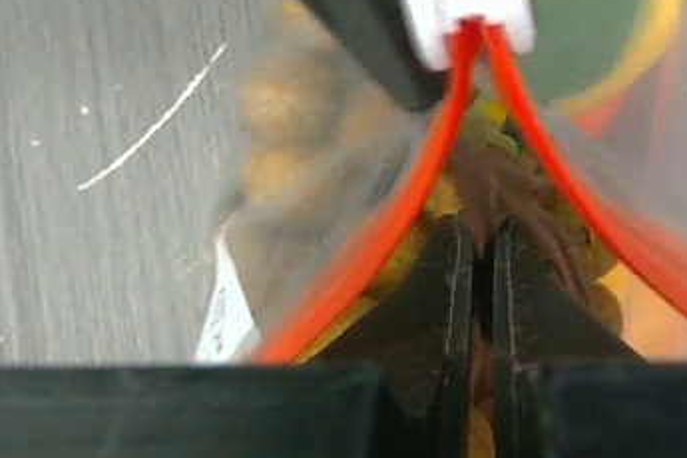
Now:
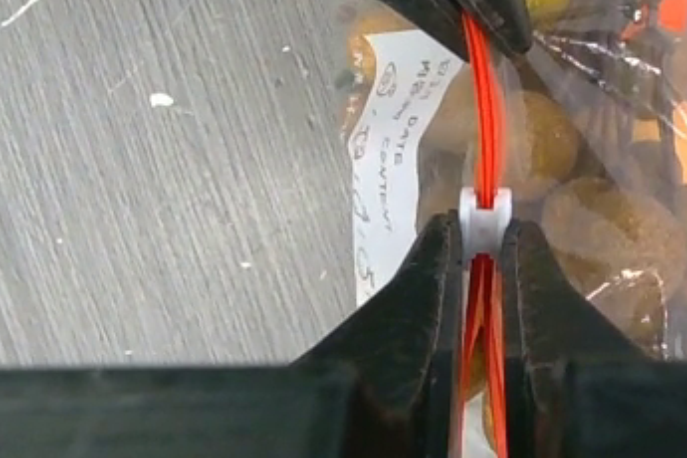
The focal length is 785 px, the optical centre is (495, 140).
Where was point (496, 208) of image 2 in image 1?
moved
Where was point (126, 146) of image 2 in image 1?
[186, 339]
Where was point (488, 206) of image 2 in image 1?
moved
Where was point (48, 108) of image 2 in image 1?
[111, 285]
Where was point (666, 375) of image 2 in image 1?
on the gripper
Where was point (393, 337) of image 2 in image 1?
on the gripper
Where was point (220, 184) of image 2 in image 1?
hidden
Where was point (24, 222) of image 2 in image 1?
hidden
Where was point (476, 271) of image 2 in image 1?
moved
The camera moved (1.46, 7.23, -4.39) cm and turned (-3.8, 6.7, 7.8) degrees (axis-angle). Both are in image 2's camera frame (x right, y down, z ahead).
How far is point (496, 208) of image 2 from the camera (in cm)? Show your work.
Match in image 1: it moved, so can't triangulate
Depth by eye ≈ 13.9 cm
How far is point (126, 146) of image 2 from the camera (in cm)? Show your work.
Match in image 1: (186, 339)
Lens distortion: small
With the camera's turn undone = (186, 339) rotated by (3.8, -6.7, -7.8) degrees = (109, 341)
Shift in y = 341 − 146 = 195 px
Pixels from centre = 341 − 140 = 201 px
Depth = (focal length × move down − pixels from centre × move ahead) ÷ shift = (785 × 7.23 − 201 × (-4.39)) ÷ 195 = (5675.55 − (-882.39)) ÷ 195 = 6557.94 ÷ 195 = 33.6 cm
